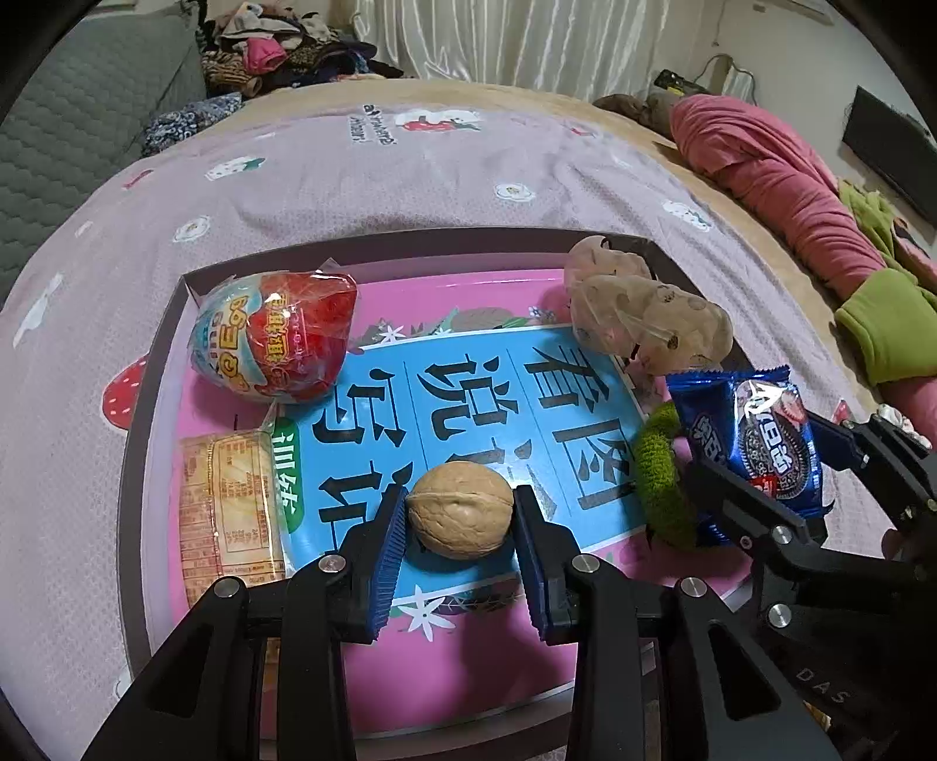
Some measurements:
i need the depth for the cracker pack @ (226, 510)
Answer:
94 mm
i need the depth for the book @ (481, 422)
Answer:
155 mm
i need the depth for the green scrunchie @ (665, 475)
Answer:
130 mm
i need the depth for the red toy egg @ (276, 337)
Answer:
116 mm
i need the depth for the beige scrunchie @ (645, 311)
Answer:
147 mm
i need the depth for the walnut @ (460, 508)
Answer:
105 mm
